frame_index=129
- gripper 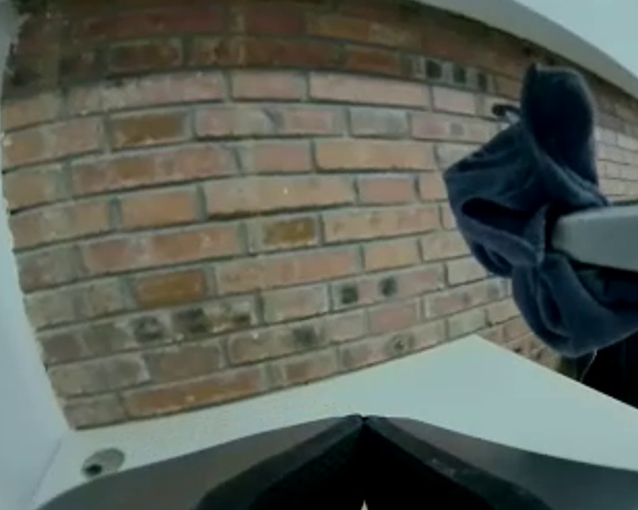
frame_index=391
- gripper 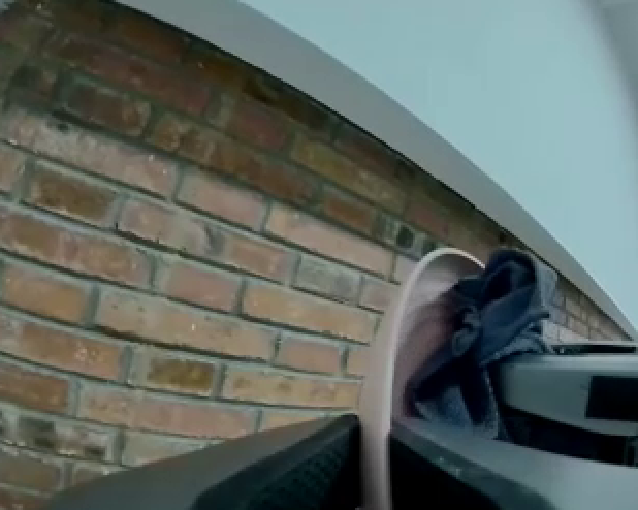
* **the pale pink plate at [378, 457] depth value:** 0.091 m
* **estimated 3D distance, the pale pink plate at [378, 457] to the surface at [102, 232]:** 0.388 m
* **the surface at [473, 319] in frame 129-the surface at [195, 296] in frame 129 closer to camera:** The surface at [195, 296] in frame 129
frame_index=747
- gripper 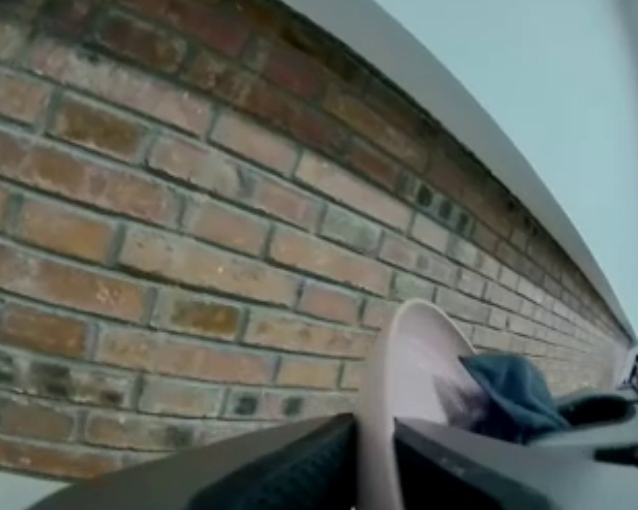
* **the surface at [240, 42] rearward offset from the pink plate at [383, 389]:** 0.268 m
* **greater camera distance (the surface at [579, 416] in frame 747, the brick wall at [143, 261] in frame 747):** The brick wall at [143, 261] in frame 747
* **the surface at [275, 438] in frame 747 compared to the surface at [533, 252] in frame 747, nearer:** The surface at [275, 438] in frame 747
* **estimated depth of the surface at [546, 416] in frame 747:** 0.162 m
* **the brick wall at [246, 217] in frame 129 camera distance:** 0.473 m
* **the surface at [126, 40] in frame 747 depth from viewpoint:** 0.306 m
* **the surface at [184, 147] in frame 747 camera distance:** 0.359 m
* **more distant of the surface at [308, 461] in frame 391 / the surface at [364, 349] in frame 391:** The surface at [364, 349] in frame 391
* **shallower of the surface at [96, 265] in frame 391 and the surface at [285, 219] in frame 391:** The surface at [96, 265] in frame 391
